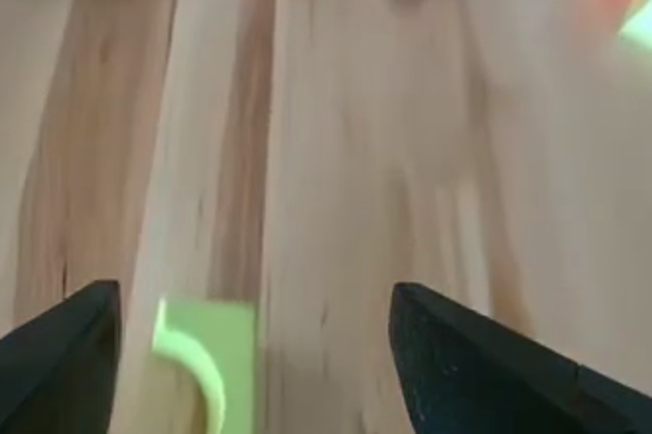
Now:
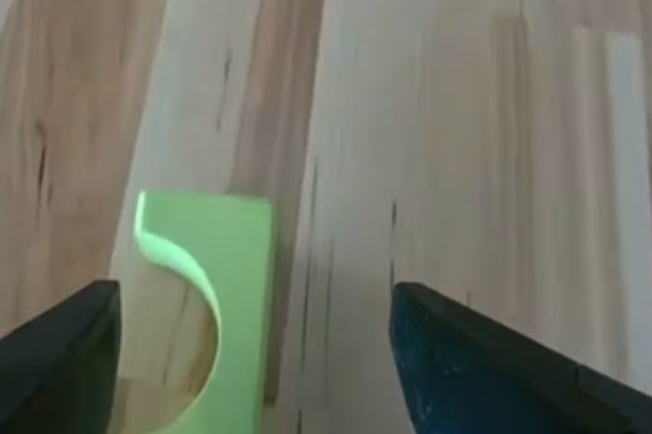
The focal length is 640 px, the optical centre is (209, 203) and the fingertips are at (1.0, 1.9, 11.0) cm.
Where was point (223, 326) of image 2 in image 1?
[225, 398]
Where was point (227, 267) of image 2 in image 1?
[225, 355]
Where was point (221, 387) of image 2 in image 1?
out of view
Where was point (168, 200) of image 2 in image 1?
[179, 305]
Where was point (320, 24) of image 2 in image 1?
[265, 174]
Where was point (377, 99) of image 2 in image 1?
[309, 231]
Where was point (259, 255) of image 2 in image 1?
[246, 347]
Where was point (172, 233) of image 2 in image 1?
[185, 326]
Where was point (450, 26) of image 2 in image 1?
[355, 179]
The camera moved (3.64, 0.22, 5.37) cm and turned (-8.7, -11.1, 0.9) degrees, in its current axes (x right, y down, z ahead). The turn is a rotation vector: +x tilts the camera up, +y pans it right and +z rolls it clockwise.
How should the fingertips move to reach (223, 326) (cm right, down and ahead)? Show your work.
Same point in image 1: (225, 398)
Lens distortion: small
With the camera's turn undone = (225, 398) rotated by (8.7, 11.1, -0.9) degrees = (351, 298)
Disparity in x = 351 - 223 = 128 px
Pixels from centre = 351 - 209 = 142 px
Depth = (focal length × move right - pixels from centre × move ahead) / disparity = (640 × 3.64 - 142 × 5.37) / 128 = (2329.6 - 762.54) / 128 = 1567.06 / 128 = 12.2 cm
Right of the camera = (x - centre x) × depth / focal length = (223 - 209) × 12.2 / 640 = 0.3 cm
Down from the camera = (y - centre y) × depth / focal length = (326 - 203) × 12.2 / 640 = 2.3 cm
From the fingertips = (right, down, depth) - fingertips = (0.3, 2.3, 12.2) - (1.0, 1.9, 11.0) = (-0.7, 0.4, 1.2) cm
Between the fingers? maybe
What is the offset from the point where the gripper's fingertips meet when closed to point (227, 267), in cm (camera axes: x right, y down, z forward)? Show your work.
Same point in image 1: (225, 355)
Lens distortion: small
With the camera's turn undone = (225, 355) rotated by (8.7, 11.1, -0.9) degrees = (351, 256)
Disparity in x = 351 - 227 = 124 px
Pixels from centre = 351 - 209 = 142 px
Depth = (focal length × move right - pixels from centre × move ahead) / disparity = (640 × 3.64 - 142 × 5.37) / 124 = (2329.6 - 762.54) / 124 = 1567.06 / 124 = 12.6 cm
Right of the camera = (x - centre x) × depth / focal length = (227 - 209) × 12.6 / 640 = 0.4 cm
Down from the camera = (y - centre y) × depth / focal length = (267 - 203) × 12.6 / 640 = 1.3 cm
From the fingertips = (right, down, depth) - fingertips = (0.4, 1.3, 12.6) - (1.0, 1.9, 11.0) = (-0.6, -0.6, 1.6) cm
Between the fingers? no
